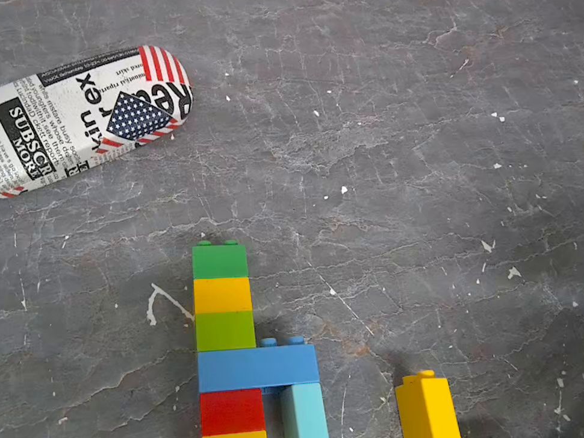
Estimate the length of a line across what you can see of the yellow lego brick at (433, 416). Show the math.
Physical size ≈ 2.9 cm
Opposite edges: (401, 423), (454, 413)
Apparent size = √((454 - 401)² + (423 - 413)²) = 54 px
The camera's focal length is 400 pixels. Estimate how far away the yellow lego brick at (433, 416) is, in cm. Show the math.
Depth = focal length × physical size / apparent size = 400 × 2.9 / 54 = 21.5 cm
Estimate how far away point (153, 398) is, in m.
0.23
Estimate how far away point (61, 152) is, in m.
0.25
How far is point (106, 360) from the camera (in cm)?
23.3
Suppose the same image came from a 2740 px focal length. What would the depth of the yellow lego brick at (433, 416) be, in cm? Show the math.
Depth = focal length × physical size / apparent size = 2740 × 2.9 / 54 = 147.1 cm
